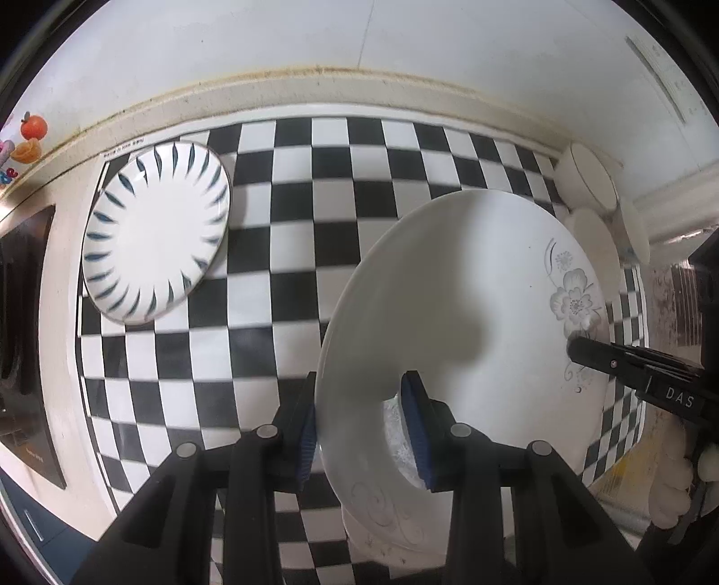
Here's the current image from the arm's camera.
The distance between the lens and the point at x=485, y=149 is 349 millimeters.
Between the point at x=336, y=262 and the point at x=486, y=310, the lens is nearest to the point at x=486, y=310.
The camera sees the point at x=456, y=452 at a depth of 72 millimeters.
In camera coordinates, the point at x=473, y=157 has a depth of 343 millimeters.
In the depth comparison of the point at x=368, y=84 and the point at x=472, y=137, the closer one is the point at x=368, y=84.
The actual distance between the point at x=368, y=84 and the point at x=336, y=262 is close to 233 millimeters.
